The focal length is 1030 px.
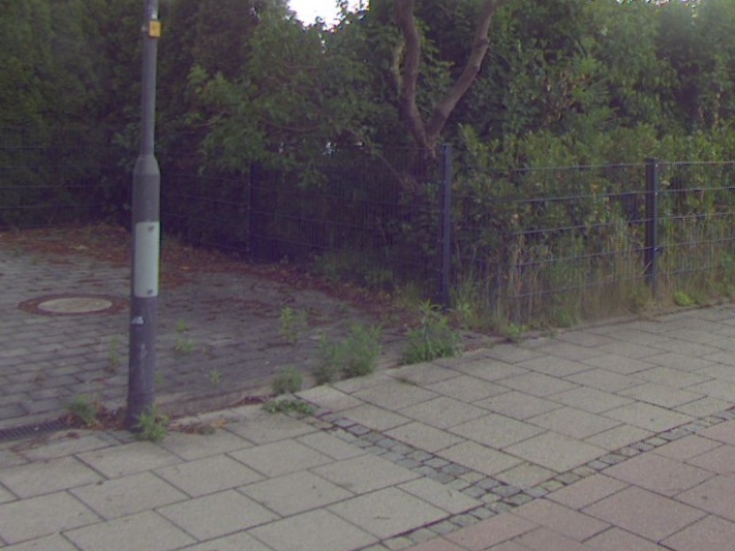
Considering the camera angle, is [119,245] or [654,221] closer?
[654,221]

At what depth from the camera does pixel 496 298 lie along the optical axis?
7064 millimetres

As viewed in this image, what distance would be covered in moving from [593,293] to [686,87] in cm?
420

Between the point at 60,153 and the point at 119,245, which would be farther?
the point at 60,153

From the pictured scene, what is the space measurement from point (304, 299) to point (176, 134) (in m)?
3.53

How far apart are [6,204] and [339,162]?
12.9 ft

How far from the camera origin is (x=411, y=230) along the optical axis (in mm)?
8511

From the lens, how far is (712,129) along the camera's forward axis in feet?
34.6

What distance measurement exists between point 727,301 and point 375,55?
11.7 feet

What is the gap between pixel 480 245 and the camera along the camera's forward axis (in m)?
7.36

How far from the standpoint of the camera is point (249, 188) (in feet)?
30.4

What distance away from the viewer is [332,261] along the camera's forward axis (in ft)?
28.0

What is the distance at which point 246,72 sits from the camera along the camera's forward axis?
7923mm

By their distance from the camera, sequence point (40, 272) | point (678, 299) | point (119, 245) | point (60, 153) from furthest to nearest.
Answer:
1. point (60, 153)
2. point (119, 245)
3. point (40, 272)
4. point (678, 299)

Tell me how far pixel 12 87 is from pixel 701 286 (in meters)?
7.17

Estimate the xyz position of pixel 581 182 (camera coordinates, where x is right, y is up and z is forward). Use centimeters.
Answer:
(164, 68, 778)

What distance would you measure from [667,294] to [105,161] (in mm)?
6585

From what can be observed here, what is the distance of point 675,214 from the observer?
26.4ft

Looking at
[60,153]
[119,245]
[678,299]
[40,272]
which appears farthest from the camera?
[60,153]

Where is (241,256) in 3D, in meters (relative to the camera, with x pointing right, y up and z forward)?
(-1.14, 0.17, 9.46)

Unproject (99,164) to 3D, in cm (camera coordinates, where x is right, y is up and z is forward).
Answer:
(-296, 119, 1141)

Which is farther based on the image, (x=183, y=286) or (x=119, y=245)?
(x=119, y=245)

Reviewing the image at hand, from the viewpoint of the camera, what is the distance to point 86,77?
11.3m
